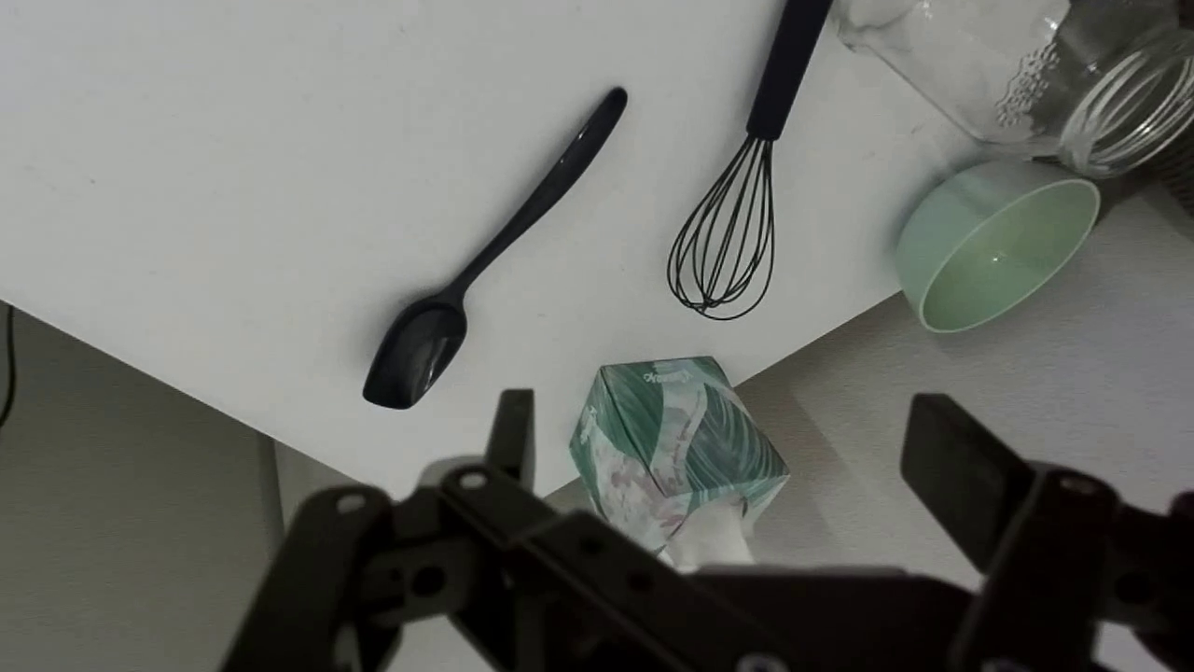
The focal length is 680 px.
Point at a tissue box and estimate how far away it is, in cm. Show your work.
Position in the image: (686, 440)
Endpoints: (608, 366), (704, 507)
Apparent size = sqrt((704 - 608)**2 + (507 - 366)**2) = 171 px
True size ~ 13.8 cm
Distance from the camera = focal length * true size / apparent size = 680 * 13.8 / 171 = 54.9 cm
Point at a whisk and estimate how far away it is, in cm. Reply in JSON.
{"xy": [767, 121], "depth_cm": 40.8}
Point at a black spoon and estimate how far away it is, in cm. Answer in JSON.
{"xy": [509, 233], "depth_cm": 41.2}
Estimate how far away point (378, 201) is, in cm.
37.7
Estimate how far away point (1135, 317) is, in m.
0.745
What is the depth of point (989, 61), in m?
0.309
